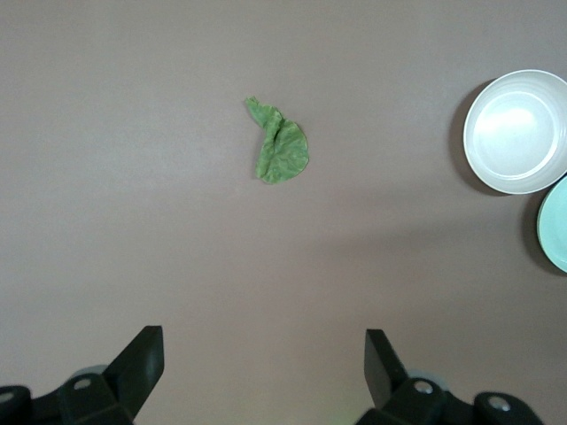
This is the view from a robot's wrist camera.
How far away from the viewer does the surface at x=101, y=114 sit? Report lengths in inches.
Looks like 22.4 inches.
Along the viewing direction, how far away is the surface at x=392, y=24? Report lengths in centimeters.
Somewhere near 55.3 centimeters.
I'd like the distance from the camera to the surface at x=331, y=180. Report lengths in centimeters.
About 58.7 centimeters.
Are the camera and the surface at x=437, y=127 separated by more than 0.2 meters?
yes
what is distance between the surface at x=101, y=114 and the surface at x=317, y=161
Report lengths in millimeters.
About 370 millimeters.
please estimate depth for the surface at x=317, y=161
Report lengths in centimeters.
Roughly 58.3 centimeters.
